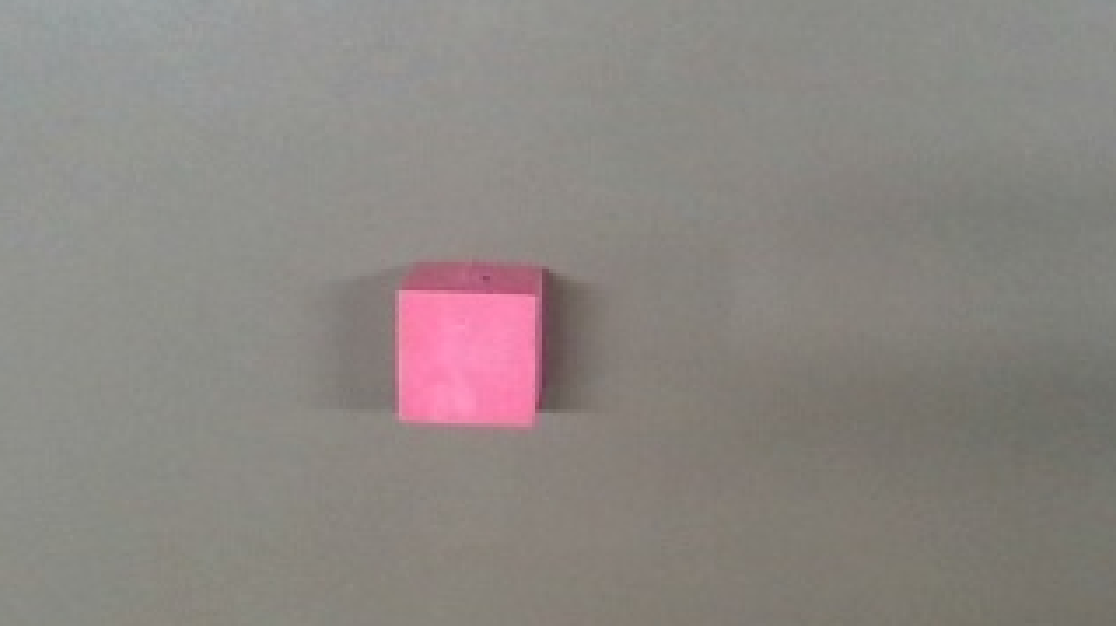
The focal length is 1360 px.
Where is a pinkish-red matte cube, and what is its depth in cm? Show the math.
Location: (467, 316)
Edges: (400, 344), (540, 344)
Span in the image = 540 - 400 = 140 px
Actual span ≈ 6.0 cm
Distance from the camera = focal length * actual span / span in the image = 1360 * 6.0 / 140 = 58.3 cm
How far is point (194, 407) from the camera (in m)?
0.651
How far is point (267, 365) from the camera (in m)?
0.647
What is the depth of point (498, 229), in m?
0.632
